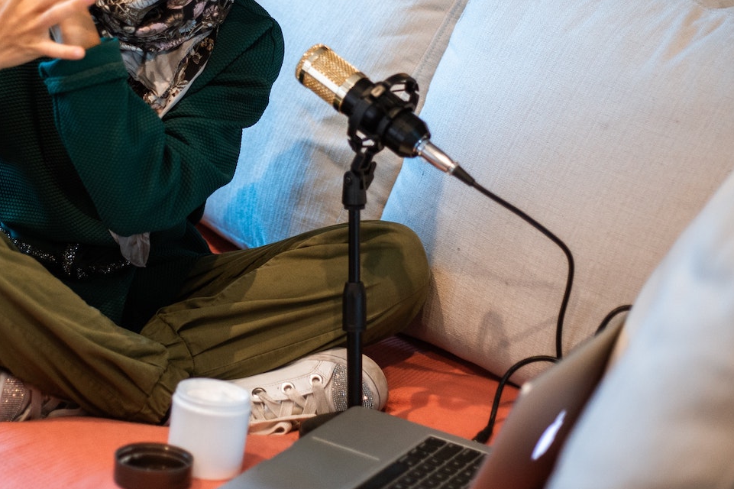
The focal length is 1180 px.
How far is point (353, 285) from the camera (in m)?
1.261
